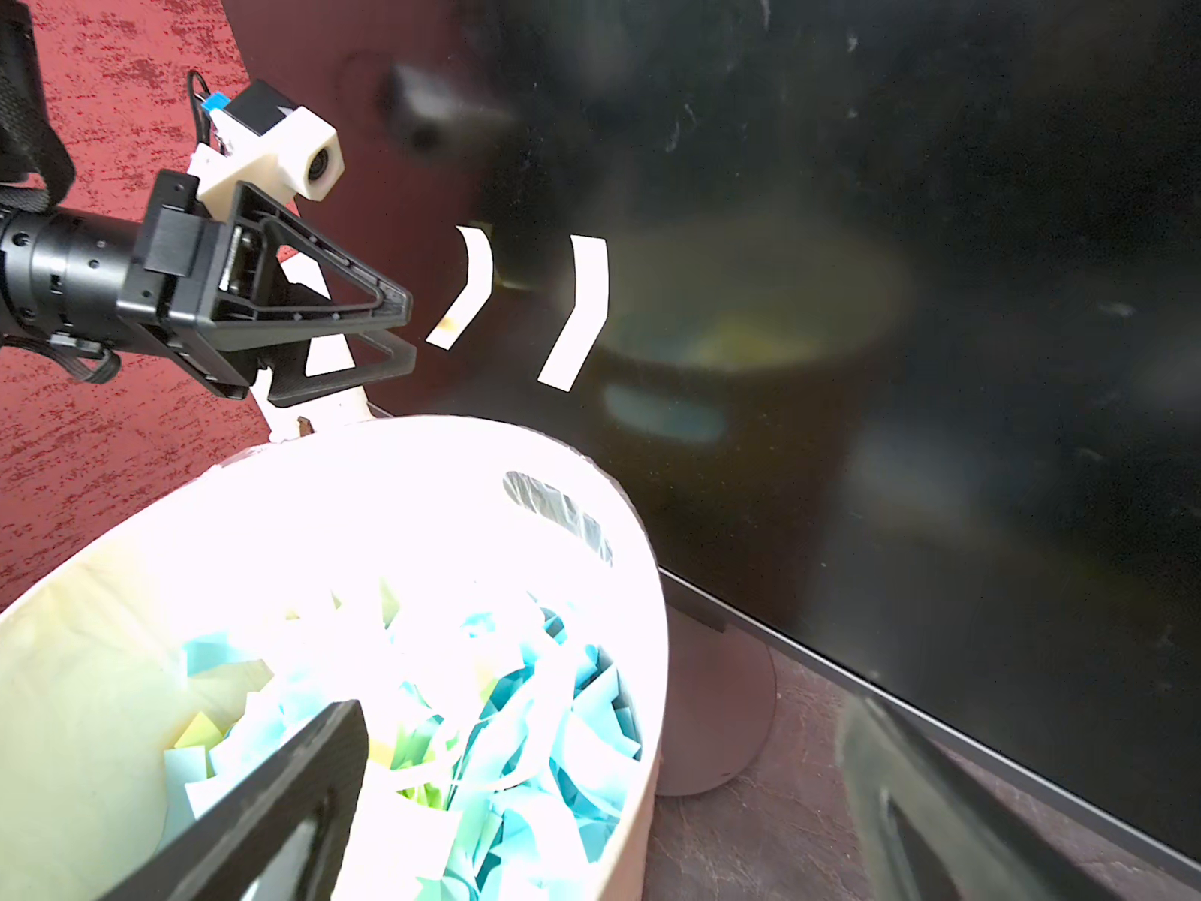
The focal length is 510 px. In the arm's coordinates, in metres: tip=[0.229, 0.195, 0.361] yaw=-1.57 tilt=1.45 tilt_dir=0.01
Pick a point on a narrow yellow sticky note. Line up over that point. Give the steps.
Narrow yellow sticky note: at (201, 733)
Going straight down, the gripper lands at: (616, 856)
Offset right in the picture ≈ -0.224 m
Offset up in the picture ≈ 0.091 m
Picture right, in the arm's axes = (cos(yaw), sin(yaw)) = (cos(-1.57), sin(-1.57)) = (0.001, -1.000)
Picture up, in the arm's axes = (-sin(yaw), cos(yaw)) = (1.000, 0.001)
Move = offset right × picture right + offset up × picture up = -0.224 × (0.001, -1.000) + 0.091 × (1.000, 0.001) = (0.091, 0.224) m
Goal = tip + move = (0.229, 0.195) + (0.091, 0.224) = (0.320, 0.419) m
Length of the move = √(0.091² + 0.224²) = 0.242 m
Lined up before moving (within 0.02 m)? 0.242 ≥ 0.02, so no
